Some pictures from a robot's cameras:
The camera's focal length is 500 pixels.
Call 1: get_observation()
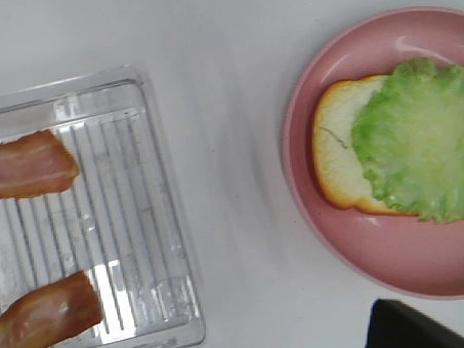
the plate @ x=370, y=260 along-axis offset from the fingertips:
23.1 cm.
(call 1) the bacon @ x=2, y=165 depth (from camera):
38.1 cm.
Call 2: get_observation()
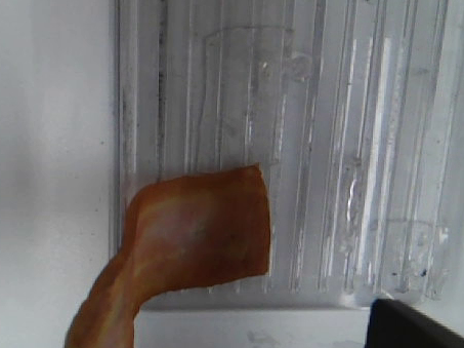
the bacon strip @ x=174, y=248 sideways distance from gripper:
Right 0.5 cm.
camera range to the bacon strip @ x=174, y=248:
18.6 cm.
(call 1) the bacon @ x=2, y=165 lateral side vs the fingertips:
Left.
